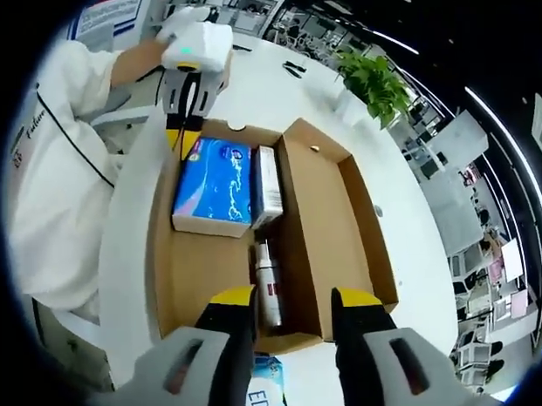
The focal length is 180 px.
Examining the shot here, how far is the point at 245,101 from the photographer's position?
0.454 m

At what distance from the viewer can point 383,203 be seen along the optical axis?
484 mm

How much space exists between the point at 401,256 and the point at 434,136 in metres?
5.294

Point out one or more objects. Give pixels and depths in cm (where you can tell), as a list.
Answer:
- slim white carton [270,180]: 25.5 cm
- blue tissue pack [213,185]: 22.5 cm
- open shoe box [331,228]: 24.2 cm
- wet-wipe pack [264,389]
- bottle [267,285]: 21.6 cm

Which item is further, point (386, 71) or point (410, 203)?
point (410, 203)

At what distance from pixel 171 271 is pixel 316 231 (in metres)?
0.192

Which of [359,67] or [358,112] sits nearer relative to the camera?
[359,67]

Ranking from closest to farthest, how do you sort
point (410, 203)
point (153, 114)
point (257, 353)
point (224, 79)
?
point (257, 353)
point (224, 79)
point (153, 114)
point (410, 203)

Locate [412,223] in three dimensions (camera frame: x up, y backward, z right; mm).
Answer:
(-75, -524, 514)

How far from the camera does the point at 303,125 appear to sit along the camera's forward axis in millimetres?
273

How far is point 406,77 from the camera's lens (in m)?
3.311

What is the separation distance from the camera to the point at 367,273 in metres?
0.256

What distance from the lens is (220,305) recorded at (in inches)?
3.14

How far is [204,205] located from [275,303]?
14.8cm

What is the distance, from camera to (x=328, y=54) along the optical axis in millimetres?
3831

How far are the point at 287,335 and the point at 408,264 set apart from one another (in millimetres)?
442

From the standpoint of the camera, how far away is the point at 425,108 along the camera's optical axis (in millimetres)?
3305

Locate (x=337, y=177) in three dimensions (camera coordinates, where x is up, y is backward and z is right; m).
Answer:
(0.050, -0.332, 0.126)
